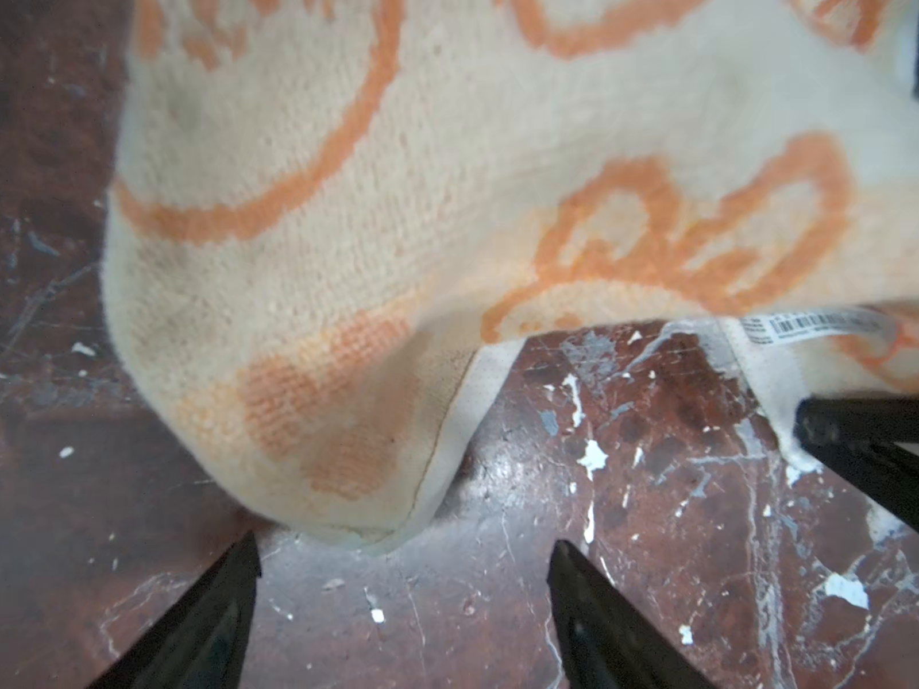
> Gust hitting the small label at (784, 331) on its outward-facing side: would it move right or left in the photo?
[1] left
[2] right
[1]
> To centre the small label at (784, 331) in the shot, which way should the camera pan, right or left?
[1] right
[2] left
[1]
